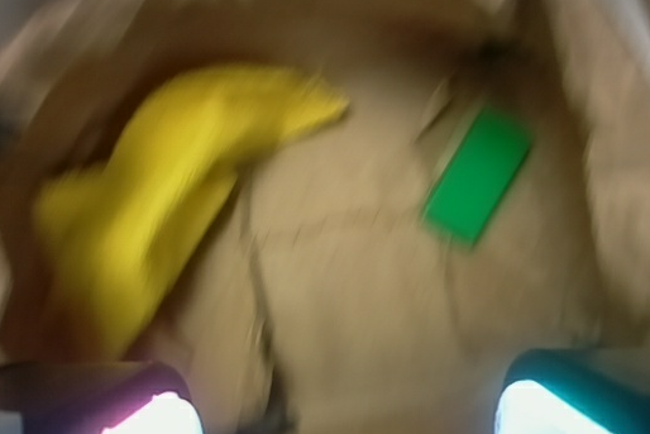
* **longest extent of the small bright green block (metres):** 0.068
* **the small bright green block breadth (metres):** 0.031
